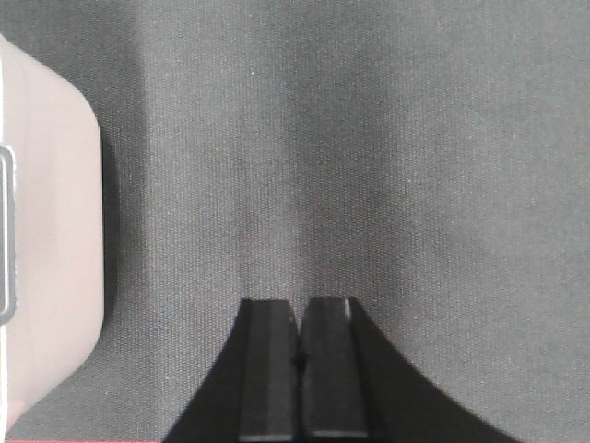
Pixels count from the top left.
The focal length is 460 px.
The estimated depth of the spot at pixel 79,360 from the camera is 0.231 metres.
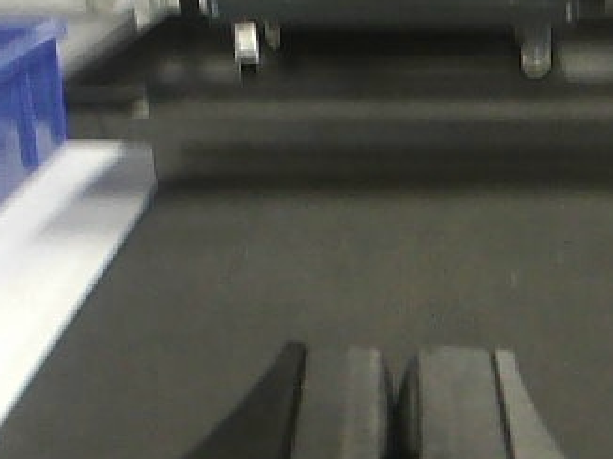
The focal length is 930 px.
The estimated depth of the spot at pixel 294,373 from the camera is 0.109 metres.
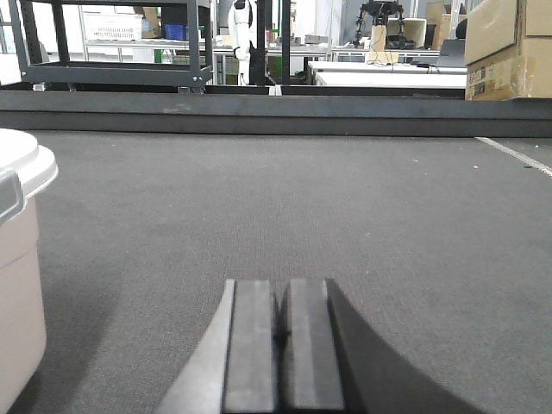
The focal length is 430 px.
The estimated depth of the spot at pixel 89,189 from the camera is 0.619 metres.
